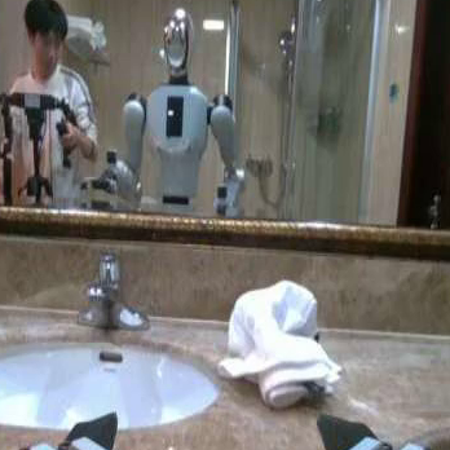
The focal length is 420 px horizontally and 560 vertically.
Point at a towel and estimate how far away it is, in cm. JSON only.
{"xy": [277, 345], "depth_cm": 61.8}
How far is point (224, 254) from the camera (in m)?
0.92
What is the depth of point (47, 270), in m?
0.94
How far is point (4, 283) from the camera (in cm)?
94.6
